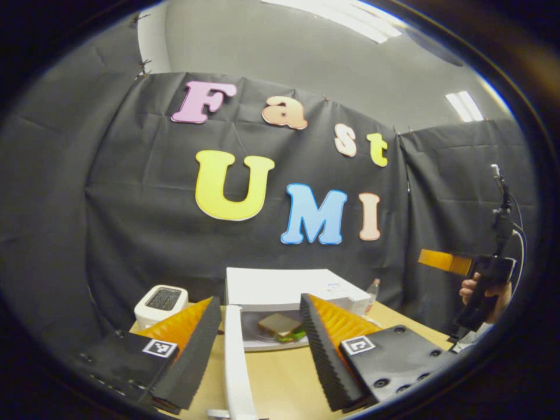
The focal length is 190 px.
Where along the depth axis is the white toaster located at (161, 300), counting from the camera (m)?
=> approx. 0.42 metres
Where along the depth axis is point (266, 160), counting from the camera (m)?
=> approx. 0.87 metres
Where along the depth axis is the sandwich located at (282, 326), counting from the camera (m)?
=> approx. 0.55 metres
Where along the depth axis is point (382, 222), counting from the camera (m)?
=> approx. 1.12 metres
